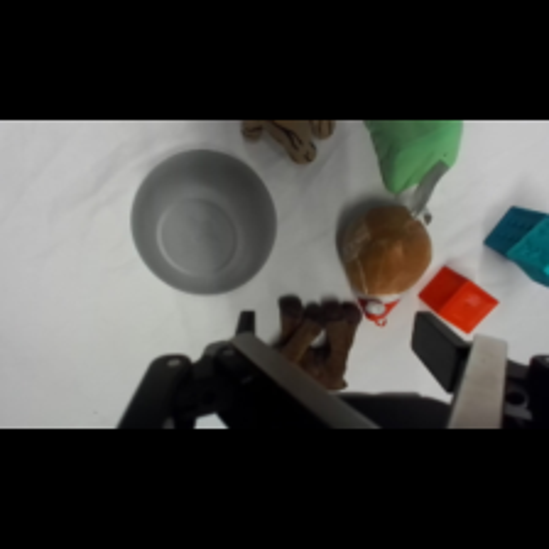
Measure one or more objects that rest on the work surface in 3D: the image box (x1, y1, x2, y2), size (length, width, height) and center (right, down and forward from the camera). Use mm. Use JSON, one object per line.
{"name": "gray bowl", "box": [132, 150, 277, 294], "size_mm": [150, 146, 65], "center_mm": [-74, -56, 334]}
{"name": "brown bread bun package", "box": [341, 206, 431, 326], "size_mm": [130, 87, 83], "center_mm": [115, -17, 349]}
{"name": "red block", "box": [419, 267, 500, 333], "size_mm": [66, 56, 50], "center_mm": [236, 31, 389]}

